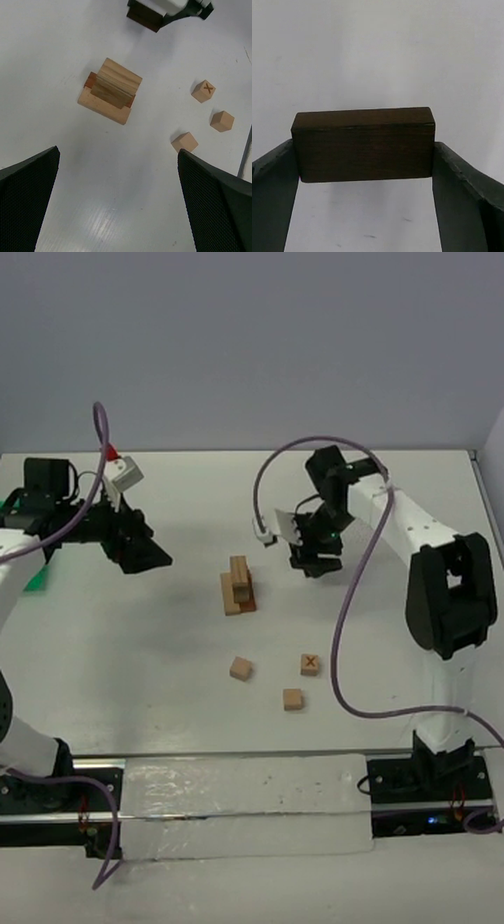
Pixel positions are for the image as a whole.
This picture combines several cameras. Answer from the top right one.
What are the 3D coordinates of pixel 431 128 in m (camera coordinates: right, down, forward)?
(0.022, 0.001, 0.132)

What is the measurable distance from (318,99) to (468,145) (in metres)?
0.120

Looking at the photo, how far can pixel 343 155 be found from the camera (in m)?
0.138

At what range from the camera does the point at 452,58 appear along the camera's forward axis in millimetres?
213

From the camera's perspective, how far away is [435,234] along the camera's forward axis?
11.68 inches

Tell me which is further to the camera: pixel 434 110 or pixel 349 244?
pixel 349 244

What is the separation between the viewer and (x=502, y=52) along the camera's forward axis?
0.214m

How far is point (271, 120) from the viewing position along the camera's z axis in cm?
22.2

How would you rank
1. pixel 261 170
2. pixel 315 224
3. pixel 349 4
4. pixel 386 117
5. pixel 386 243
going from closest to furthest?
pixel 261 170
pixel 386 117
pixel 349 4
pixel 315 224
pixel 386 243

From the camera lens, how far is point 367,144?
0.443ft

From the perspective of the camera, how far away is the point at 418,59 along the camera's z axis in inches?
8.29

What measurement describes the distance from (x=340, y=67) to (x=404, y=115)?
8.7 centimetres

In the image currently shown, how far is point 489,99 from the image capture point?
0.232 meters

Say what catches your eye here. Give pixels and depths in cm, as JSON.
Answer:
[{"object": "dark brown bar", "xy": [362, 145], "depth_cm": 13.5}]

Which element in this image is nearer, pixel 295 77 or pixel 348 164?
pixel 348 164

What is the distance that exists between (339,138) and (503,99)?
0.149 m

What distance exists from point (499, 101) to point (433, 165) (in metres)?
0.121

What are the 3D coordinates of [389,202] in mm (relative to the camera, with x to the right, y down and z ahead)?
(9, 63, 271)
